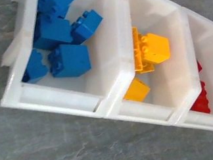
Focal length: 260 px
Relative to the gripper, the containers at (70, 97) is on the left.
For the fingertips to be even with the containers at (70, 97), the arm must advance 16.4 centimeters.
